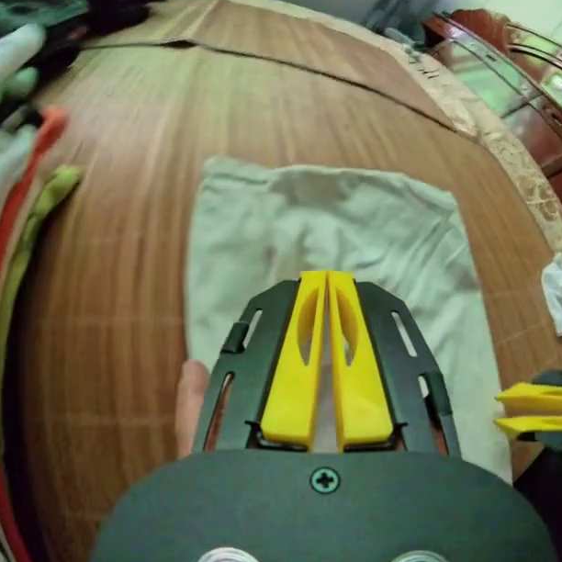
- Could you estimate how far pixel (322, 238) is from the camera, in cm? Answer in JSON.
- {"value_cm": 24.1}
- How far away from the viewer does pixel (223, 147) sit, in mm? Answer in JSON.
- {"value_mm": 294}
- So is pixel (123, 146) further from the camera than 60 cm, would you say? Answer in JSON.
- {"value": false}
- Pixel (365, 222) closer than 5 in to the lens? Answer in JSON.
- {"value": false}
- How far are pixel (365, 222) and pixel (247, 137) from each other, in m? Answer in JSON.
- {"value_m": 0.193}
